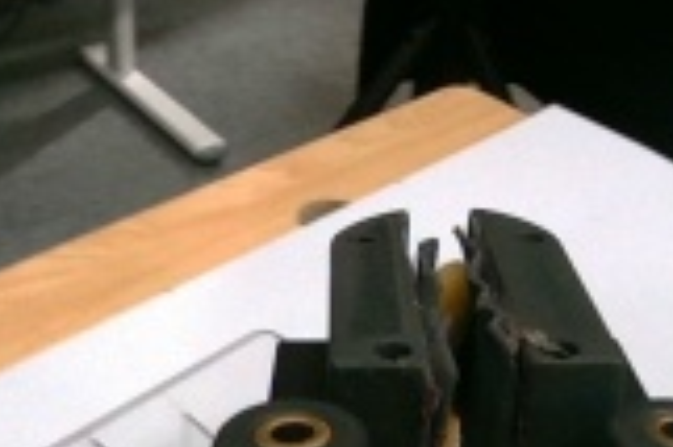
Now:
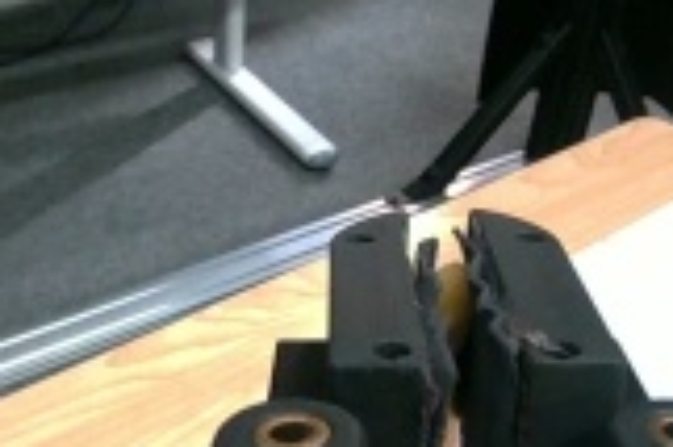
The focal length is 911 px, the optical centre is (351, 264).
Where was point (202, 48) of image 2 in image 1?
[95, 52]
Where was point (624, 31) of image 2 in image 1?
[486, 23]
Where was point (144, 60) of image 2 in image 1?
[38, 66]
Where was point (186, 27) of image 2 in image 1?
[78, 33]
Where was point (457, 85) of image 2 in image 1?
[341, 81]
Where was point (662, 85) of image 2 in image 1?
[524, 73]
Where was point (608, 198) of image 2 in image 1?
[411, 151]
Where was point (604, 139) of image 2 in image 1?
[417, 105]
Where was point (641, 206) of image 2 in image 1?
[439, 157]
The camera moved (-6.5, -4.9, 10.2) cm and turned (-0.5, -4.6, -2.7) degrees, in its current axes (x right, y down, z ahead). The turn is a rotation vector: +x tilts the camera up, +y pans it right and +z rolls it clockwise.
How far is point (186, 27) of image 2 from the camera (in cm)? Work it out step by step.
Match in image 1: (78, 33)
Lens distortion: small
Corrected for the turn = (78, 33) rotated by (0.5, 4.6, 2.7) degrees = (167, 19)
Parallax in x = 167 - 186 = -19 px
Pixels from centre = 167 - 351 = -184 px
Depth = (focal length · move right - pixels from centre · move ahead) / parallax = (911 · (-6.5) - (-184) · 10.2) / (-19) = (-5921.5 - (-1876.8)) / (-19) = -4044.7 / (-19) = 212.9 cm
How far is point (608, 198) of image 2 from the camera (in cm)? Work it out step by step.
Match in image 1: (411, 151)
Lens distortion: small
Corrected for the turn = (411, 151) rotated by (0.5, 4.6, 2.7) degrees = (491, 147)
Parallax in x = 491 - 608 = -117 px
Pixels from centre = 491 - 351 = 140 px
Depth = (focal length · move right - pixels from centre · move ahead) / parallax = (911 · (-6.5) - 140 · 10.2) / (-117) = (-5921.5 - 1428) / (-117) = -7349.5 / (-117) = 62.8 cm
